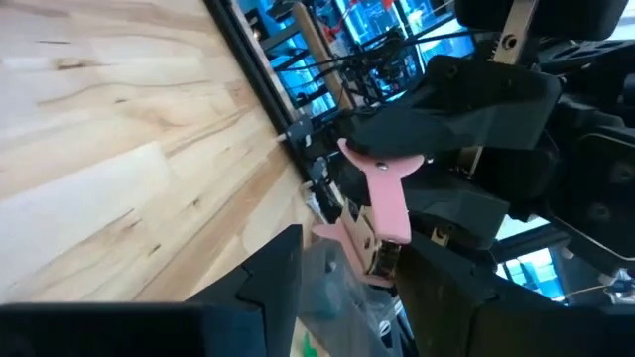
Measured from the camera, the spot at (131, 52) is 33.8 cm away.
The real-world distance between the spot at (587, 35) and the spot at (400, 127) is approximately 8.5 cm.
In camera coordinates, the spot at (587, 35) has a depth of 12.6 cm.
